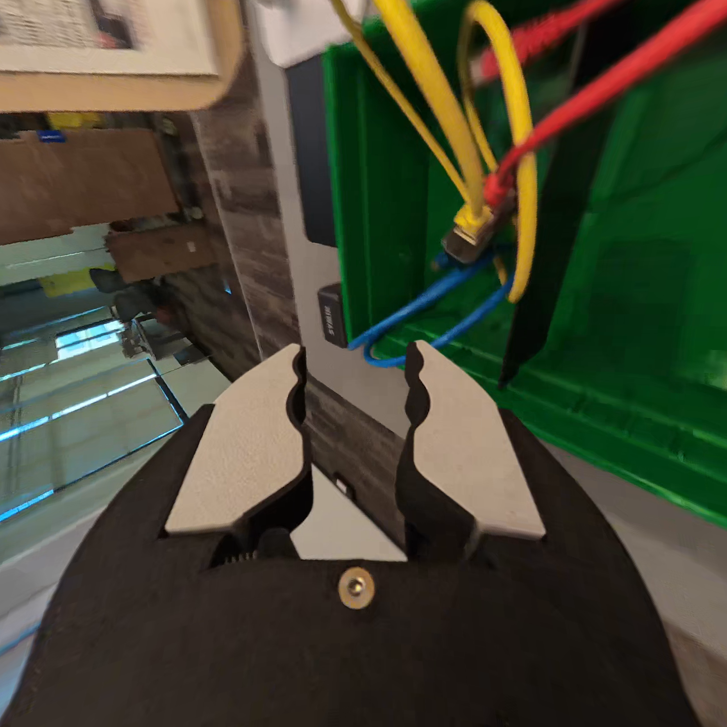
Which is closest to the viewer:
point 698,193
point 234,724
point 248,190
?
point 234,724

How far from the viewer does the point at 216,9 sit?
0.677 feet

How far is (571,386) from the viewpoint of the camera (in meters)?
0.217

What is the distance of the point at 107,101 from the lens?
21.3 cm

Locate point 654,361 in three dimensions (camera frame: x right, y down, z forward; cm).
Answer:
(20.1, -0.1, 21.8)

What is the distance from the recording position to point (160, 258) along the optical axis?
2.685 m

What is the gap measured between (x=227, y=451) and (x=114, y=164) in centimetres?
303.6

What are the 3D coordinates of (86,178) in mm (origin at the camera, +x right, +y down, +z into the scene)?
(-1858, -1235, 2115)

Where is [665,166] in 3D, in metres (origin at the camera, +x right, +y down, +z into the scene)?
(0.171, -0.111, 0.180)

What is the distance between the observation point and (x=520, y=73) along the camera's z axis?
112mm

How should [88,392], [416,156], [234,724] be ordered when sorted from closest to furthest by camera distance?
[234,724] → [416,156] → [88,392]

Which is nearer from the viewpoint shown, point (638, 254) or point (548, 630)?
point (548, 630)

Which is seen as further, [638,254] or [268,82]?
[268,82]

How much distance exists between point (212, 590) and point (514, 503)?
58 millimetres

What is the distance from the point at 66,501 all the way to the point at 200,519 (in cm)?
366.3

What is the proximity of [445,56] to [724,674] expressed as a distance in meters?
1.909

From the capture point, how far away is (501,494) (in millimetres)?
68

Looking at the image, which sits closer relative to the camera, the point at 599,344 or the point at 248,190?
the point at 599,344

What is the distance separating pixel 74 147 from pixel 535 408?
3034 mm

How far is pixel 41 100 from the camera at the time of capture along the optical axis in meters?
0.202

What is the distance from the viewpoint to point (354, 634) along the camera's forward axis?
4.4 cm

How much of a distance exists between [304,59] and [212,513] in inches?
17.81

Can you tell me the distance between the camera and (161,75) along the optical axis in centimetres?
21.4
